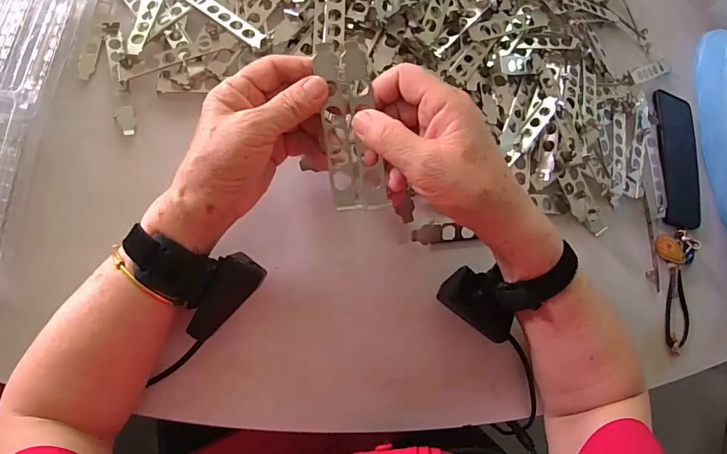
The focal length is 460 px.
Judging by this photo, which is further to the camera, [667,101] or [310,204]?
[667,101]

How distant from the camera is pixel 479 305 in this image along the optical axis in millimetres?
360

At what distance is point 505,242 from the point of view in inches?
11.81

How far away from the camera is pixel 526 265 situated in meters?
0.305

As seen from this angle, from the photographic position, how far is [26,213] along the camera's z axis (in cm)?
32.3

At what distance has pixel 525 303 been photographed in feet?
1.050

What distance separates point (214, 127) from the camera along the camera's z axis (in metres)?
0.287

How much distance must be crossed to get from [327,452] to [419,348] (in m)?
0.141

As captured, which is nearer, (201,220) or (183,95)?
(201,220)

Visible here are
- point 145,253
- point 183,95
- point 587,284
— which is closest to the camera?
point 145,253

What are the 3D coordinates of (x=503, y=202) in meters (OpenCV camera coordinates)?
(0.091, -0.013, 0.288)

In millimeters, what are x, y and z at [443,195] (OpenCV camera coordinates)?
(51, -18, 287)

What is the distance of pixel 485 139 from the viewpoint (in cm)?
28.9

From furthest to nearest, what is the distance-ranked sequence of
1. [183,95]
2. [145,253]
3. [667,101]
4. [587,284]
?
[667,101]
[183,95]
[587,284]
[145,253]

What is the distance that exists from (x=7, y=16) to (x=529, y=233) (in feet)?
1.636

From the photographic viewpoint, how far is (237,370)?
14.05 inches

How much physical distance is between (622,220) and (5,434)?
59.0 centimetres

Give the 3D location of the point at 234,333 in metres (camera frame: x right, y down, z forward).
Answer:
(-0.102, 0.090, 0.361)

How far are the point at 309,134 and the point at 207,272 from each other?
129mm

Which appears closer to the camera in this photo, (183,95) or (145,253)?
(145,253)

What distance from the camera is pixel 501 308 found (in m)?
0.354

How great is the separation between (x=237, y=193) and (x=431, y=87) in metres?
0.149

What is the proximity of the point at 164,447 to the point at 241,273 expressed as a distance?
29.9cm
